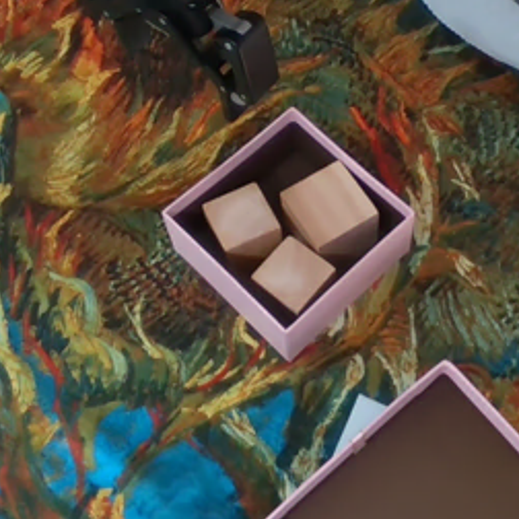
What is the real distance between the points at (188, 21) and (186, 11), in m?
0.009
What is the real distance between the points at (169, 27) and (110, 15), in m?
0.08
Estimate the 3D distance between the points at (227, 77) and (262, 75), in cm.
2.2
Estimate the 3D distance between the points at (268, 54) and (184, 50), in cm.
5.2
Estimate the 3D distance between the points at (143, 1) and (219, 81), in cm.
7.9
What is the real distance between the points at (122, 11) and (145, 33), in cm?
6.6
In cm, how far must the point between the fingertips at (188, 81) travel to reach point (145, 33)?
4.6
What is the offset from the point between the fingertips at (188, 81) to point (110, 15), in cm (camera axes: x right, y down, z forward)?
-4.5, -4.0, -3.0
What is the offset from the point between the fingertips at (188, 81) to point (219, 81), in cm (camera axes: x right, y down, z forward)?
3.1, 0.6, -6.3
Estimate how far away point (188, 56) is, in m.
0.57
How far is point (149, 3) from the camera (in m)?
0.52
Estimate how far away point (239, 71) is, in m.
0.55
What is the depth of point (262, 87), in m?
0.58
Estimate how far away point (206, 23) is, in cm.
54.7
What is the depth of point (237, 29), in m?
0.54
